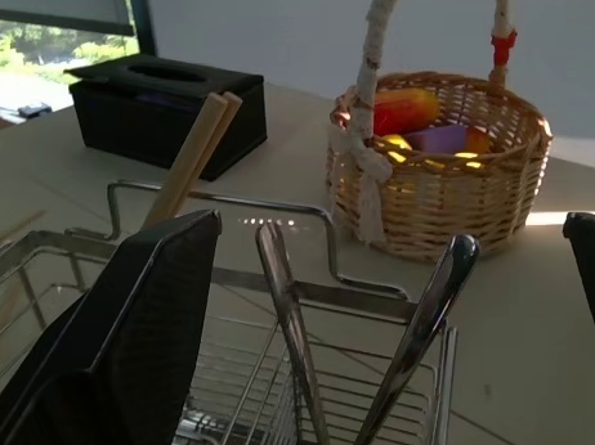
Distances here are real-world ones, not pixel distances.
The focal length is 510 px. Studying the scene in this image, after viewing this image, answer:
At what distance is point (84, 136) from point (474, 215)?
1.554ft

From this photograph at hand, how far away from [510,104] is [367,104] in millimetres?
170

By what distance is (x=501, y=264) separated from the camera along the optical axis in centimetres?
43.0

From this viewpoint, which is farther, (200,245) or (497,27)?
(497,27)

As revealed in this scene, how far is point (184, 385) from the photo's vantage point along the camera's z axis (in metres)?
0.08

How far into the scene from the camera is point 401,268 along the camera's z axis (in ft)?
1.41

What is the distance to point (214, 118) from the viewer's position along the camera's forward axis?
19.1 centimetres

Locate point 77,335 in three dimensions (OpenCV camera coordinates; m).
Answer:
(-0.027, 0.014, 0.064)

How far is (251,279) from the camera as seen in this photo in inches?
8.56

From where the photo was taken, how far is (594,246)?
8.9 centimetres

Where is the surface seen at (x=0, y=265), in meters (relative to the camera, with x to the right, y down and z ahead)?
(-0.137, 0.020, 0.240)

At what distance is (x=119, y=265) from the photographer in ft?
0.24

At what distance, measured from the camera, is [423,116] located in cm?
52.3

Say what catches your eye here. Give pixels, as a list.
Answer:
- metal spoon [426,324]

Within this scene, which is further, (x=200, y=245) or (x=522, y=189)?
(x=522, y=189)

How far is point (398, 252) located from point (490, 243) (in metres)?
0.08

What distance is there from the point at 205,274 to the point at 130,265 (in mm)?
22

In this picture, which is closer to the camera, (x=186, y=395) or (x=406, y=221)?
(x=186, y=395)
